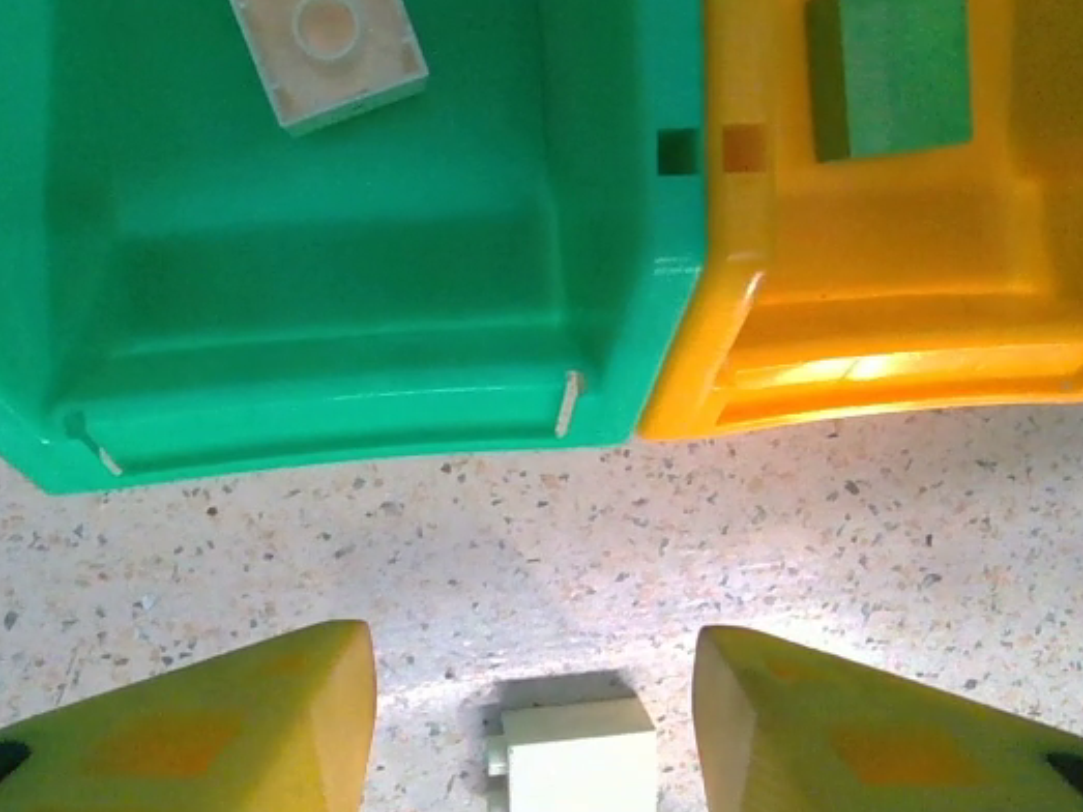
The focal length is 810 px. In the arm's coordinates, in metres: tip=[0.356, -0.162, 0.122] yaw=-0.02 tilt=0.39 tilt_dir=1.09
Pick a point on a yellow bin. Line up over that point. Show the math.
Yellow bin: at (1003, 268)
Going straight down, the gripper lands at: (455, 454)
Offset right in the picture ~ 0.139 m
Offset up in the picture ~ 0.047 m
Picture right, in the arm's axes = (cos(yaw), sin(yaw)) = (cos(-0.02), sin(-0.02)) = (1.000, -0.020)
Picture up, in the arm's axes = (-sin(yaw), cos(yaw)) = (0.020, 1.000)
Move = offset right * picture right + offset up * picture up = 0.139 * (1.000, -0.020) + 0.047 * (0.020, 1.000) = (0.140, 0.044) m
New position = tip + move = (0.356, -0.162) + (0.140, 0.044) = (0.496, -0.118) m
Distance to move = sqrt(0.140**2 + 0.044**2) = 0.147 m
Lined up to begin with (within 0.02 m)? 0.147 >= 0.02, so no
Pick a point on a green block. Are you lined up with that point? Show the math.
Green block: at (887, 40)
Going straight down, the gripper lands at: (455, 454)
Offset right in the picture ~ 0.096 m
Offset up in the picture ~ 0.098 m
Picture right, in the arm's axes = (cos(yaw), sin(yaw)) = (cos(-0.02), sin(-0.02)) = (1.000, -0.020)
Picture up, in the arm's axes = (-sin(yaw), cos(yaw)) = (0.020, 1.000)
Move = offset right * picture right + offset up * picture up = 0.096 * (1.000, -0.020) + 0.098 * (0.020, 1.000) = (0.098, 0.096) m
New position = tip + move = (0.356, -0.162) + (0.098, 0.096) = (0.454, -0.066) m
Distance to move = sqrt(0.098**2 + 0.096**2) = 0.137 m
Lined up (within 0.02 m)? 0.137 >= 0.02, so no
